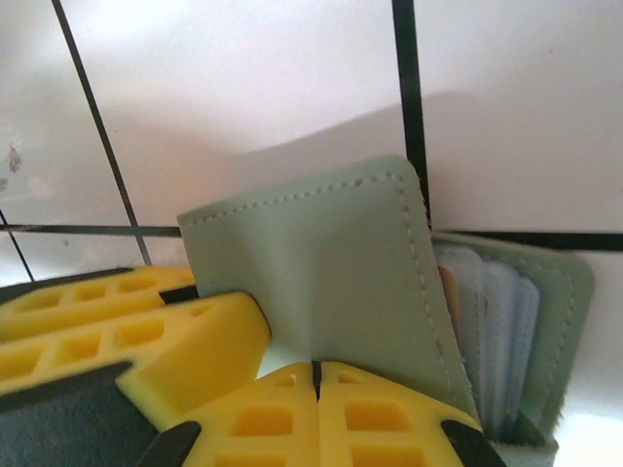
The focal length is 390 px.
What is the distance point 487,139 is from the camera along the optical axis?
0.215 feet

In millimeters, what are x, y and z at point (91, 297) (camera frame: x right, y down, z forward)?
(-60, 16, 104)

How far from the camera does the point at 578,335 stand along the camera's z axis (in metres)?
0.069

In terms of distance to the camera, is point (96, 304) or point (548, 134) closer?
point (548, 134)

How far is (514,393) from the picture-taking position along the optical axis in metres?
0.075

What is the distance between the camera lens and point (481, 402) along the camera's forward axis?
7.8cm

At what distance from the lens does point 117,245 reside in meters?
0.133

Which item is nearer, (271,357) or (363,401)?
(363,401)

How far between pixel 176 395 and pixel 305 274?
0.111ft

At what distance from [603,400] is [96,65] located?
14.1 centimetres

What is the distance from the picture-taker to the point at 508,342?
71mm

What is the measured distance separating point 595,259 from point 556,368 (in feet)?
0.074

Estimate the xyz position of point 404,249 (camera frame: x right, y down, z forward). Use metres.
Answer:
(0.016, 0.002, 0.066)

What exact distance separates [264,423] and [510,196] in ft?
0.201

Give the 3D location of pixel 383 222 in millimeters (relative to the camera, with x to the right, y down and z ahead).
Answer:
(12, -3, 66)

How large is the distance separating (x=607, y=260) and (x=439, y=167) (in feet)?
0.105

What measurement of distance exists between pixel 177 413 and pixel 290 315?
3.0 cm

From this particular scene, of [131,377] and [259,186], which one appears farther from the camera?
[259,186]

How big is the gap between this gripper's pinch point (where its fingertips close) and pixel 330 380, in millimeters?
17

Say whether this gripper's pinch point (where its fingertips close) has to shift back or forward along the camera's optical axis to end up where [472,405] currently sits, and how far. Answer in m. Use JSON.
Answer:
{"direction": "back", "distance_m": 0.020}

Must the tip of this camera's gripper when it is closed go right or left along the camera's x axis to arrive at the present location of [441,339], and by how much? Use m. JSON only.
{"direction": "right", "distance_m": 0.021}

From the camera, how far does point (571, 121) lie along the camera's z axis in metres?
0.059

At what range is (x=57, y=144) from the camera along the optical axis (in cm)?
12.5

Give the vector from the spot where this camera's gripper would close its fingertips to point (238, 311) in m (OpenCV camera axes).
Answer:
(-0.019, -0.017, -0.002)

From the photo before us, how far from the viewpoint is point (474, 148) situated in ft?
0.220
